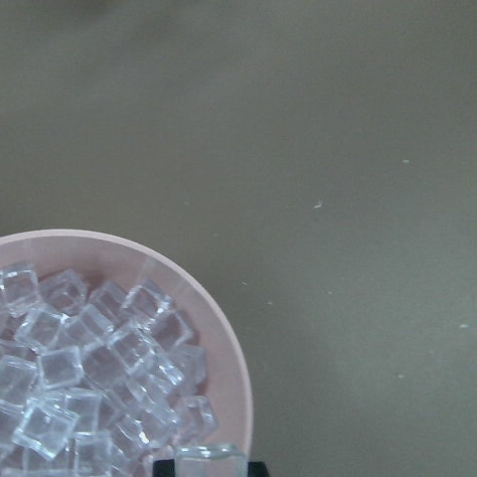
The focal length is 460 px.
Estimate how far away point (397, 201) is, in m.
0.375
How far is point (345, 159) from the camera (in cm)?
36.7
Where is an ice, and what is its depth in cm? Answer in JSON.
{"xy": [222, 459], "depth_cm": 16.2}
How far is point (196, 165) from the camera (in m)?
0.342
